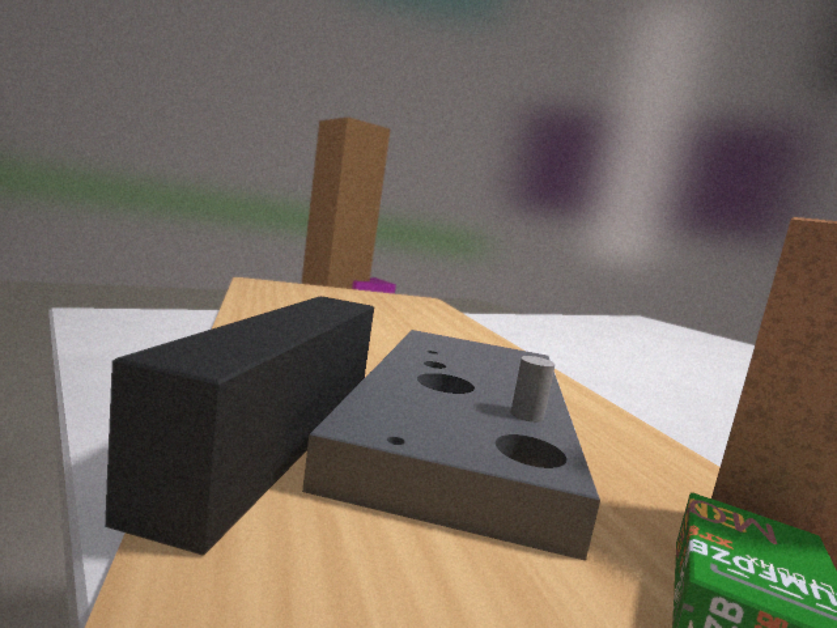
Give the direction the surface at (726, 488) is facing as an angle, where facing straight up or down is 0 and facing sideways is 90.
90 deg

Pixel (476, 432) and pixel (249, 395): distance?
89 mm

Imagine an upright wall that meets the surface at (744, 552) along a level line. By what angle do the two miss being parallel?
90 deg

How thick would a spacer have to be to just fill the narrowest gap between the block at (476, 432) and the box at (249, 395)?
8 mm

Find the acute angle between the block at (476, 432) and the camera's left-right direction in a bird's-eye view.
80 deg

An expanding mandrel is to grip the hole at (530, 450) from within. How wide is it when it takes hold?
26 mm

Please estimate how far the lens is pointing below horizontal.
10 deg

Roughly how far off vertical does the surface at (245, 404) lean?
0 deg

